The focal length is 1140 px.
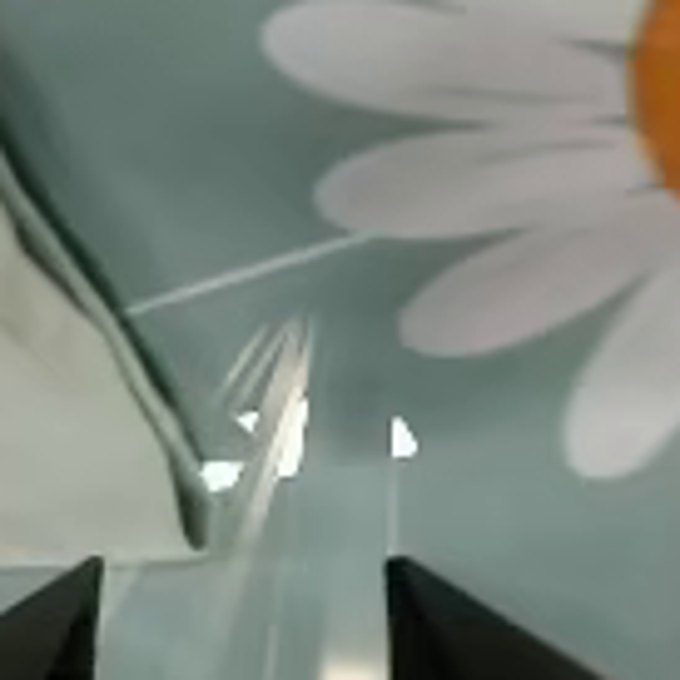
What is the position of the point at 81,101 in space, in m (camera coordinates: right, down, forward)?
(-0.038, -0.035, 0.165)

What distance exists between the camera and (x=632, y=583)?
0.192 meters

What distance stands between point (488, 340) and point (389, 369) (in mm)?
18

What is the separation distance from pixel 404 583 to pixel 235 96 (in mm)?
80

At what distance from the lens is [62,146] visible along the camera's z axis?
17.2cm

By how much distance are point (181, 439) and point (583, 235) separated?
85 millimetres

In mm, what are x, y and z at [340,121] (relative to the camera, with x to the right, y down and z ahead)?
(0, -30, 155)

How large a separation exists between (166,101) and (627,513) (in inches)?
3.75

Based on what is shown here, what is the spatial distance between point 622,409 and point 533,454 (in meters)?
0.017

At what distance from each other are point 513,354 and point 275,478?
2.18 inches

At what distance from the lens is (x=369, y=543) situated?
8.16 inches

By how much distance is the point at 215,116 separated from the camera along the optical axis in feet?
0.527

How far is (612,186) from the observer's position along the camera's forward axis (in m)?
0.149

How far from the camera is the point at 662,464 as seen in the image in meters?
0.175

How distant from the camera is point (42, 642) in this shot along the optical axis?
0.152 meters

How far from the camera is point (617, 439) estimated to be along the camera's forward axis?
174 mm

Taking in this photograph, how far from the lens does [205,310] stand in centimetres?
18.4

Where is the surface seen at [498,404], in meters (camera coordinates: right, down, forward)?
(0.024, 0.010, 0.177)
